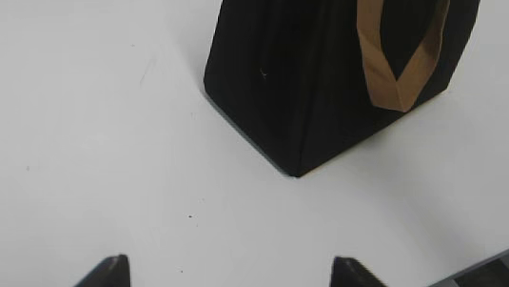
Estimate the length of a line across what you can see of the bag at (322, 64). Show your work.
Physical size: about 26.4 cm
Edges: (205, 64), (457, 64)
Size in pixels = 457 - 205 = 252 px
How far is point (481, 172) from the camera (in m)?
0.468
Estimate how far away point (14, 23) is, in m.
0.569
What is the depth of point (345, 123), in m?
0.440
